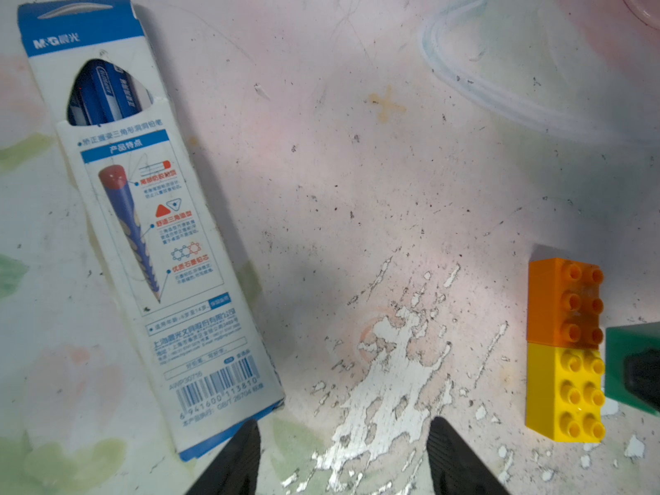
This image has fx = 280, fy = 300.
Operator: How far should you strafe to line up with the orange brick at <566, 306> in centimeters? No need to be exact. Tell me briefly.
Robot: Should be 12 cm to the right.
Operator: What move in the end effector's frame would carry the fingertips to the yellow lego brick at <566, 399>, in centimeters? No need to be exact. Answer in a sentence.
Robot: You'd move 12 cm to the right, 4 cm down and 4 cm forward.
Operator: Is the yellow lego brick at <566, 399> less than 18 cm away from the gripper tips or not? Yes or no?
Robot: yes
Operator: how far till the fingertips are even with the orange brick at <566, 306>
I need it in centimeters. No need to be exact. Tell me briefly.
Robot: Looks like 7 cm.
